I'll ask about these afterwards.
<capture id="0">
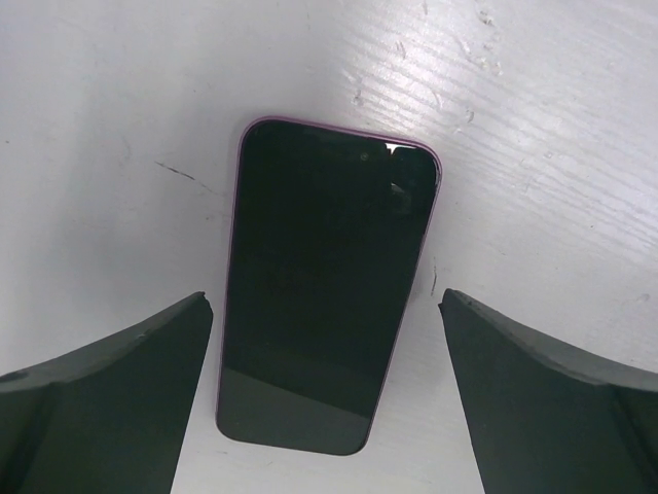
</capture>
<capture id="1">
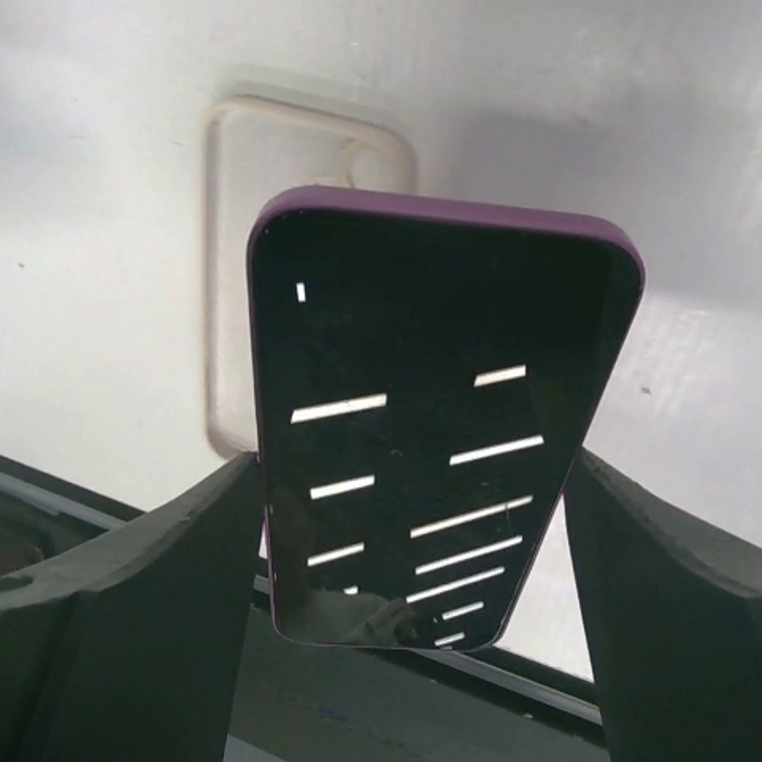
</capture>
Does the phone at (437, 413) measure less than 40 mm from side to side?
No

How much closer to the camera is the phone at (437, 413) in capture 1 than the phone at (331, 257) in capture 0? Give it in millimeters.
24 mm

